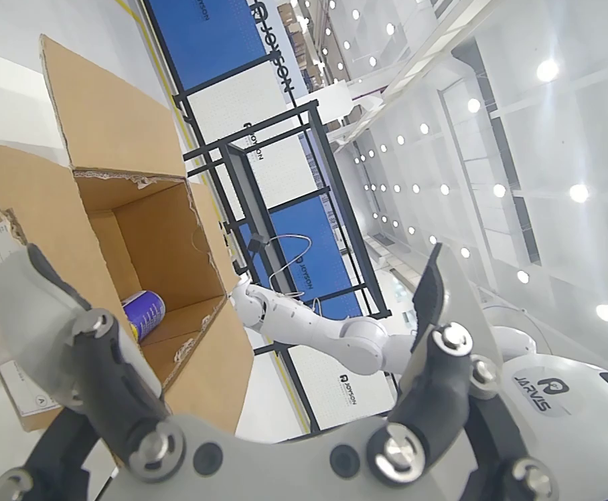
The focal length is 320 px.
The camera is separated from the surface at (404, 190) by 258 in.
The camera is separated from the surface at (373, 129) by 248 in.
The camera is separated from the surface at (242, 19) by 114 in.
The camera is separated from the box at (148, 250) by 22 in.
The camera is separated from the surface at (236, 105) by 121 in.
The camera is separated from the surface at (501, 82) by 172 in.
